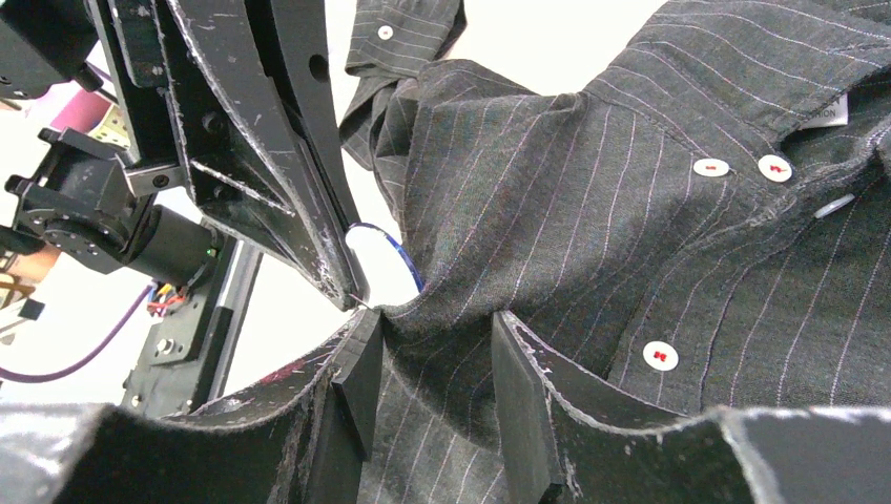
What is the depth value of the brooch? Around 14.2 cm.
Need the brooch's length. I'd say 2.7 cm.
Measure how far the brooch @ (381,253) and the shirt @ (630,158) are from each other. approx 10.9 cm
